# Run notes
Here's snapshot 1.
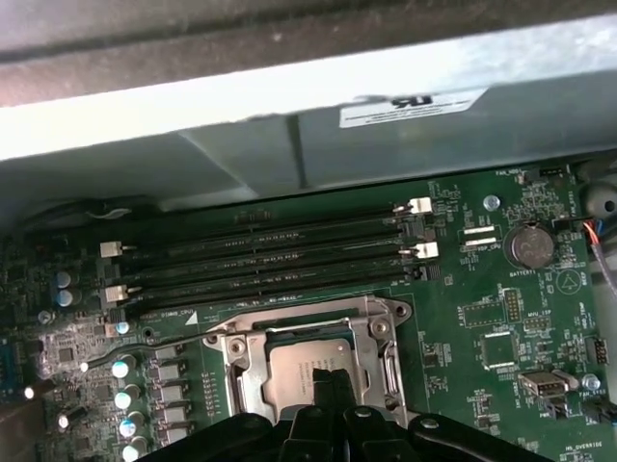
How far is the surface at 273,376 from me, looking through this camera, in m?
0.180

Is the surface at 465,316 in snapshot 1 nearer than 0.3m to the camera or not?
Yes

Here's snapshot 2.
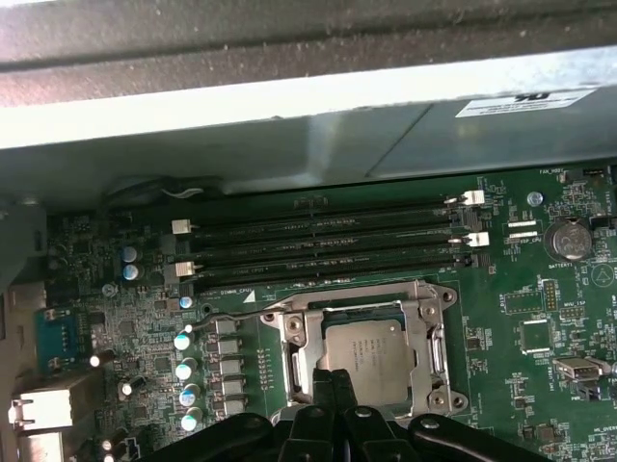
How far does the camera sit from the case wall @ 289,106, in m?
0.053

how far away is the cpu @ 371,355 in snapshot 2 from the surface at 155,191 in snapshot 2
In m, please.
0.131

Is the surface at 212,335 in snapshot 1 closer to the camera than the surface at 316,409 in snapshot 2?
No

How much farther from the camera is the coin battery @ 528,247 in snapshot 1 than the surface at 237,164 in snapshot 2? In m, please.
0.030

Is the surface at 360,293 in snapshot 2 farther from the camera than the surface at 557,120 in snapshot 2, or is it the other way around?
surface at 360,293 in snapshot 2

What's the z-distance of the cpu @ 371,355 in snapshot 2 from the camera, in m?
0.191

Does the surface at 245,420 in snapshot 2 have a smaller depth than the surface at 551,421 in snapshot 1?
Yes

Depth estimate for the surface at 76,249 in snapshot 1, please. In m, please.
0.191

